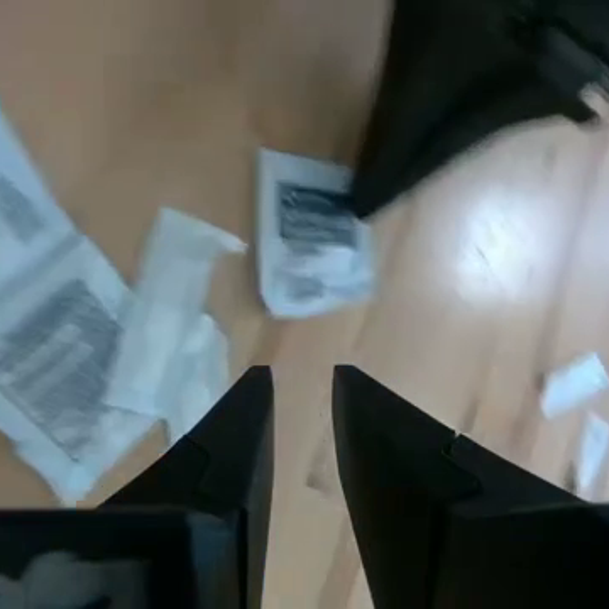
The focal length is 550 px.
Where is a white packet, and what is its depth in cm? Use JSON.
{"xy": [317, 247], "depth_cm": 20.0}
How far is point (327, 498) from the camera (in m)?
0.21
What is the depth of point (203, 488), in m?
0.06
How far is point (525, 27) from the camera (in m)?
0.15
